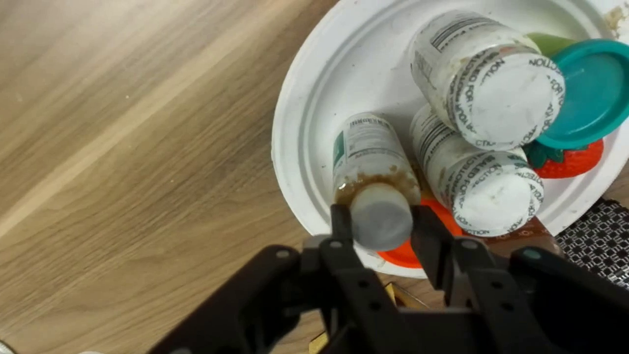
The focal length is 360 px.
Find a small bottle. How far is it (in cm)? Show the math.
Pixel: (376, 186)
Endpoints: (334, 200), (409, 165)
Span in the image = √((409 - 334)² + (200 - 165)²) = 83 px
Actual span ≈ 3.9 cm
Distance from the camera = focal length · actual span / span in the image = 360 · 3.9 / 83 = 16.9 cm
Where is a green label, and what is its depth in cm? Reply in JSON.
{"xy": [339, 143], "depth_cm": 21.2}
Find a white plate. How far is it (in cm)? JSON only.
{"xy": [348, 77], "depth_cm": 21.3}
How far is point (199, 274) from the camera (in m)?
0.305
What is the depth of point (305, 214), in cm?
24.6
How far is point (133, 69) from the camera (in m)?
0.215
